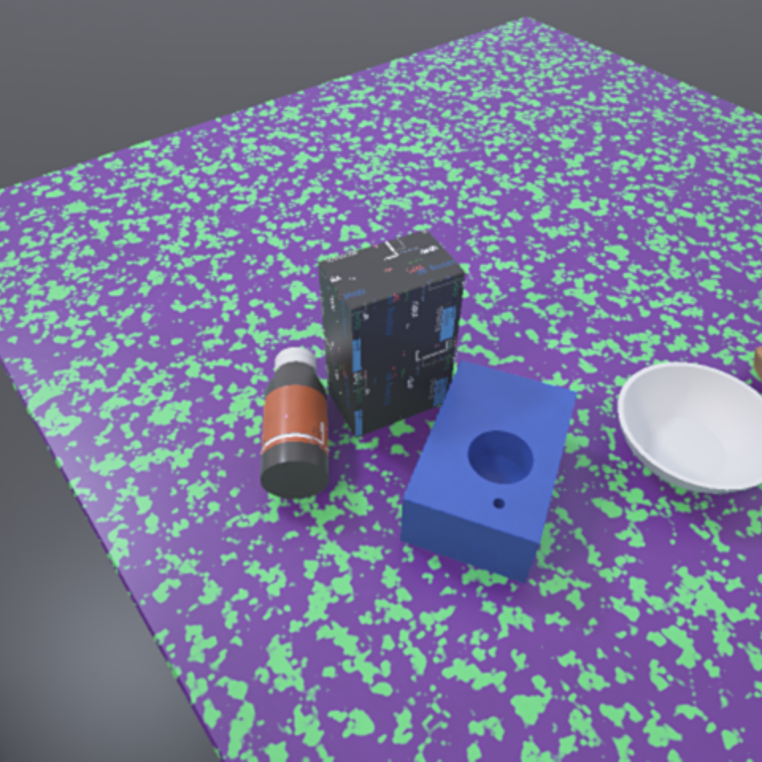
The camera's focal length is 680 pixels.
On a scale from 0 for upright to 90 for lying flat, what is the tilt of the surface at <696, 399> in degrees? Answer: About 40°
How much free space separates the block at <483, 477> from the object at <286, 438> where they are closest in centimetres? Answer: About 5cm
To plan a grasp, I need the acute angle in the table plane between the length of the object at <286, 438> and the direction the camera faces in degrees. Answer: About 5°
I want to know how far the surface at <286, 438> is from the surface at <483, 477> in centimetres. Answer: About 13cm
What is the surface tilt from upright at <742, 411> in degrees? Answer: About 31°
